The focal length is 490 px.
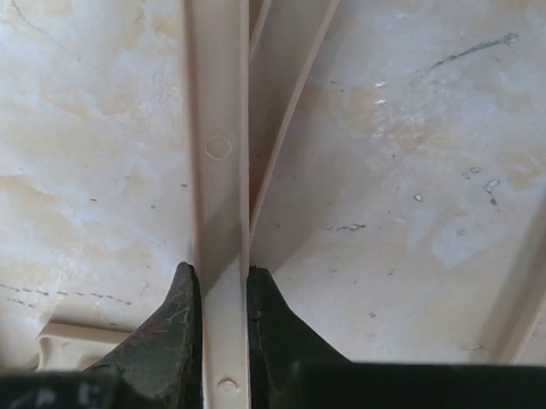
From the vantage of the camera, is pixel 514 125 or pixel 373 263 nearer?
pixel 514 125

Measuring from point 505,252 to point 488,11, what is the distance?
0.221ft

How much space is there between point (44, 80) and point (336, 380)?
0.121 metres

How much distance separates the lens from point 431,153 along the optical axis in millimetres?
130

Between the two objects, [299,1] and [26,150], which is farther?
[26,150]

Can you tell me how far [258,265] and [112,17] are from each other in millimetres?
80

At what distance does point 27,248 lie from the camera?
154 mm

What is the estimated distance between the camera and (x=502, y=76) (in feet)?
0.393

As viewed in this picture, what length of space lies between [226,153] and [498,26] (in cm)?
7.1

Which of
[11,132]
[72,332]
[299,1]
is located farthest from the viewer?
[72,332]

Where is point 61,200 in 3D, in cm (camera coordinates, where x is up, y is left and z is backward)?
(0.1, 6.3, -14.4)

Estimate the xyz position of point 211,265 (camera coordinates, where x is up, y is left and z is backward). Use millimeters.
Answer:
(-18, 19, -146)

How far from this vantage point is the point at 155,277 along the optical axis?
15.6cm

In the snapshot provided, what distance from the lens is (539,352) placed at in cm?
16.1

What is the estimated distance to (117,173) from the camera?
5.45 inches

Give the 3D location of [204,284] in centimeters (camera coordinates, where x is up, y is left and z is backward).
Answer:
(-2.4, 2.1, -14.9)

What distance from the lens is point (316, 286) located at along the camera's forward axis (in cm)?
15.4

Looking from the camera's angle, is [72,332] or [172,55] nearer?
[172,55]

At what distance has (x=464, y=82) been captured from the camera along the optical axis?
0.397 feet

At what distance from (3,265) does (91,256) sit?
0.104 feet

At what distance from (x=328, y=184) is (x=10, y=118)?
3.53 inches

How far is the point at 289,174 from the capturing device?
0.136 meters

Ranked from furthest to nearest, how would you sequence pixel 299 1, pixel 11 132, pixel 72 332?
pixel 72 332 → pixel 11 132 → pixel 299 1
